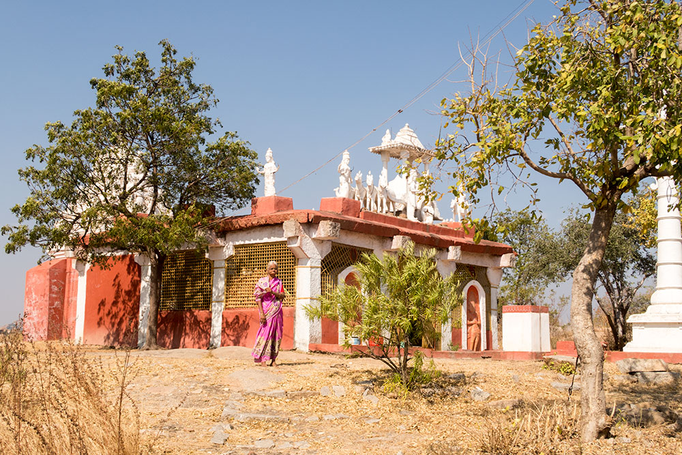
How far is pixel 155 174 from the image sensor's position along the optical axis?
1473cm

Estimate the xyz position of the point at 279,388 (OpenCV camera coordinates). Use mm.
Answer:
(-833, 2172, 9195)

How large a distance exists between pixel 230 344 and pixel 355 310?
6.00 metres

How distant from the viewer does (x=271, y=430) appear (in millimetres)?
7535

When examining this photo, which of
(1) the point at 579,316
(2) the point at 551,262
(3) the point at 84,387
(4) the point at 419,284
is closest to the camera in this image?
(3) the point at 84,387

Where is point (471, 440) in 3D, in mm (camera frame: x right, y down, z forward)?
(1309, 2132, 6828)

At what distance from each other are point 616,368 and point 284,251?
6824mm

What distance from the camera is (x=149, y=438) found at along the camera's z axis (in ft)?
21.2

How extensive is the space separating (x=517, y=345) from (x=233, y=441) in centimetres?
1016

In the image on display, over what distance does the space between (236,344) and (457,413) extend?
7.34 metres

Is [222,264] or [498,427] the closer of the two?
[498,427]

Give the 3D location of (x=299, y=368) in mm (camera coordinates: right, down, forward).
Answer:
(-670, 2246, 10891)

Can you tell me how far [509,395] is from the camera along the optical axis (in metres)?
9.34

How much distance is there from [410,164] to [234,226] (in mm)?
7403

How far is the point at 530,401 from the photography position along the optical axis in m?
8.59

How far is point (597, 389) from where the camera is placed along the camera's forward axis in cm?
666

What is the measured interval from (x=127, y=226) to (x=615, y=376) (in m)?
9.58

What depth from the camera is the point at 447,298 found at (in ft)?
31.2

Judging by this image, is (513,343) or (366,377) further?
(513,343)

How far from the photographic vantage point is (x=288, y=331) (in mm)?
14062

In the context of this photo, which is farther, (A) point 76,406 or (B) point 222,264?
(B) point 222,264

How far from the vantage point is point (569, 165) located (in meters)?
7.52

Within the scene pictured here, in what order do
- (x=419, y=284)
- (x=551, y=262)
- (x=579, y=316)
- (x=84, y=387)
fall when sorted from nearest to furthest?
(x=84, y=387)
(x=579, y=316)
(x=419, y=284)
(x=551, y=262)
